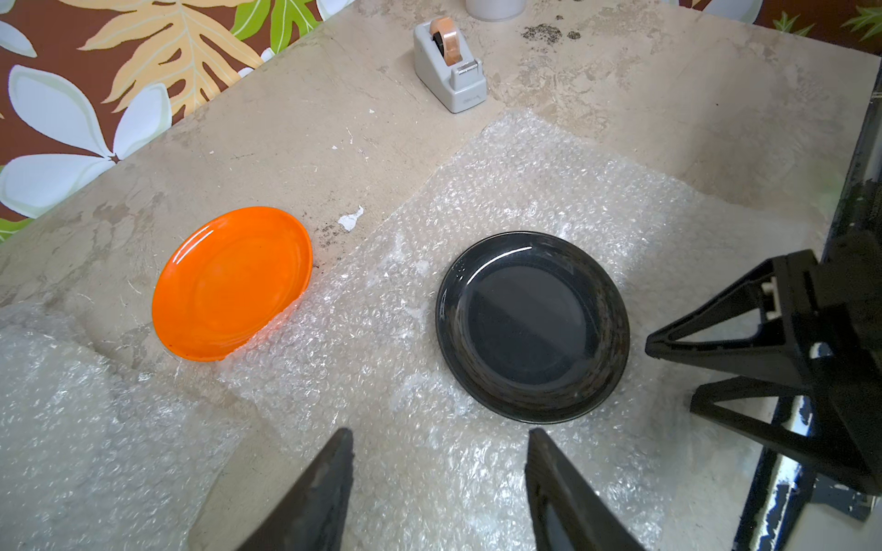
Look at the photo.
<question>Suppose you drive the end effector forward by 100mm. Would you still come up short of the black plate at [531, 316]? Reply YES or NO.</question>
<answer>YES.</answer>
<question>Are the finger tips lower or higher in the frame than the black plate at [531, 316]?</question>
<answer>In the frame, the finger tips appear lower than the black plate at [531, 316].</answer>
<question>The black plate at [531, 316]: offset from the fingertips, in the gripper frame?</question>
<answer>Go 0.080m right, 0.065m down and 0.160m forward.</answer>
